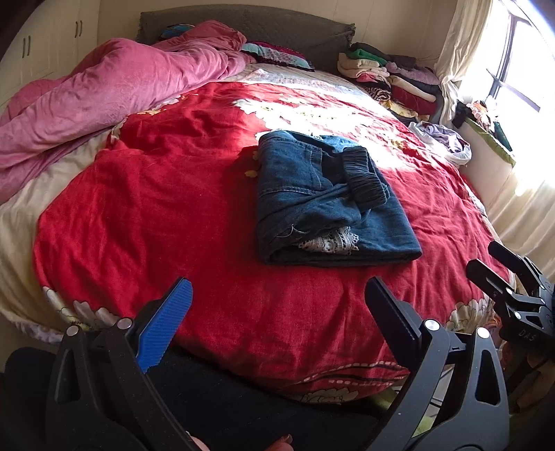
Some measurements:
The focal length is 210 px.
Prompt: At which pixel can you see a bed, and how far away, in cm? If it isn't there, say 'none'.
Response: 173,194, 22.5 cm

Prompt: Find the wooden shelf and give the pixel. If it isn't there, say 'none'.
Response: none

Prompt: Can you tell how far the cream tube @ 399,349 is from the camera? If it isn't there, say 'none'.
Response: none

